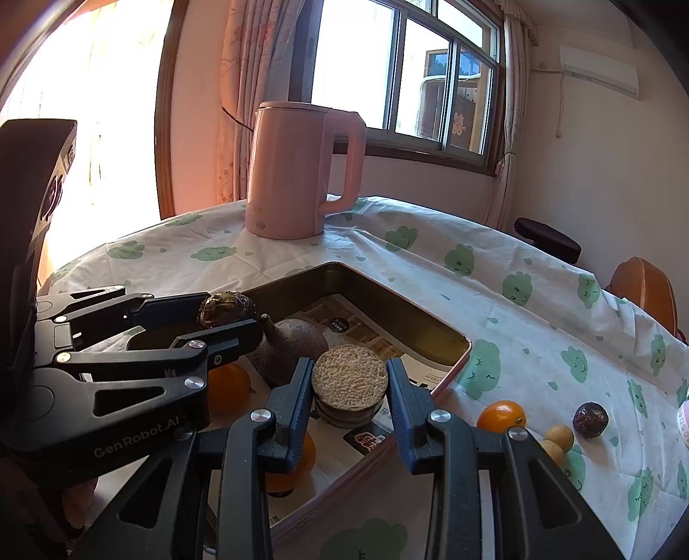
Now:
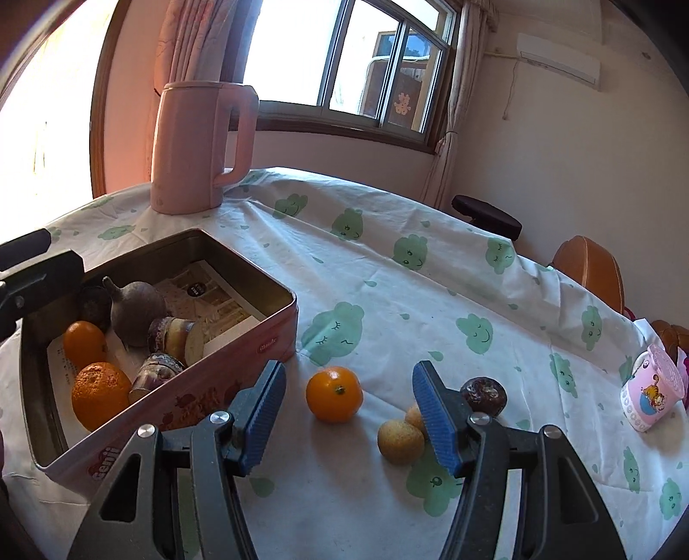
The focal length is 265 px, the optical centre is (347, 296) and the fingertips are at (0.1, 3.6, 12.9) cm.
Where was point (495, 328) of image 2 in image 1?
[588, 358]
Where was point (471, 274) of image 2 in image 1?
[567, 309]
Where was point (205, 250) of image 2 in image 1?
[343, 284]
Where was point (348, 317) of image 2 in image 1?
[486, 353]
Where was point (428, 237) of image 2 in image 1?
[531, 274]
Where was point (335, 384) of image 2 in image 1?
[514, 416]
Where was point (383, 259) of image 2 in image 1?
[495, 296]
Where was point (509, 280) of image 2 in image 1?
[596, 314]
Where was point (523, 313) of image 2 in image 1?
[606, 344]
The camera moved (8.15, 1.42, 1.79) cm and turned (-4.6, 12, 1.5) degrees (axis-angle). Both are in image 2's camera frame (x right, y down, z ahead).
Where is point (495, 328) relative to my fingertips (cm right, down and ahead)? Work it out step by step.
Same point in image 1: (588, 358)
Lens distortion: too large to triangulate
Depth ≈ 26.0 cm
Right of the camera ≈ 16.5 cm
Down from the camera ≈ 3.5 cm
From the fingertips = (right, down, depth) − fingertips = (16.5, 3.5, 26.0) − (0.1, 3.6, 12.9) = (16.4, -0.1, 13.1) cm
Would the fingertips close on that exact spot? no
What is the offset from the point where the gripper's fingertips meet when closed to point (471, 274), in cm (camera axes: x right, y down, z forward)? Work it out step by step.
Same point in image 1: (567, 309)
Lens distortion: too large to triangulate
Depth ≈ 30.1 cm
Right of the camera ≈ 15.3 cm
Down from the camera ≈ -2.8 cm
From the fingertips = (right, down, depth) − fingertips = (15.3, -2.8, 30.1) − (0.1, 3.6, 12.9) = (15.2, -6.4, 17.2) cm
Would the fingertips close on that exact spot? no
